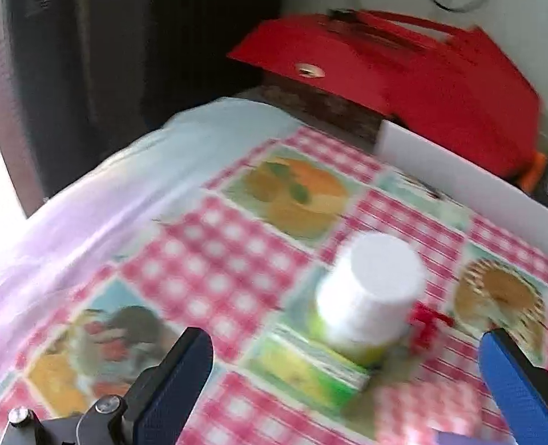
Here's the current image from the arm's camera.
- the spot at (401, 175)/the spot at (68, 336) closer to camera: The spot at (68, 336).
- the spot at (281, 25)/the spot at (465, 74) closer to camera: The spot at (465, 74).
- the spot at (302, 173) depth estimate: 38.2cm.
